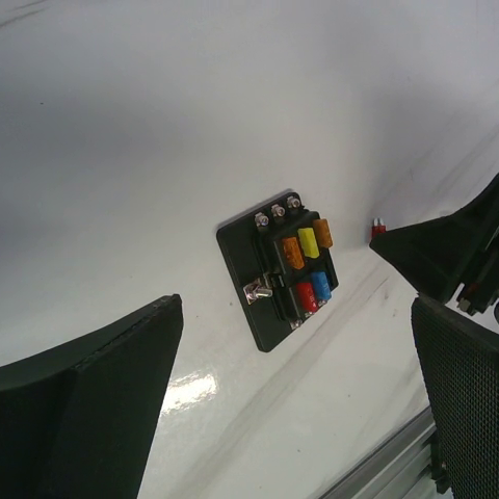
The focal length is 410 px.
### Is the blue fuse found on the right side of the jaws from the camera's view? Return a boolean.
True

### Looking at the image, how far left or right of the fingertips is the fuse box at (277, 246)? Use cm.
Left 0.5 cm

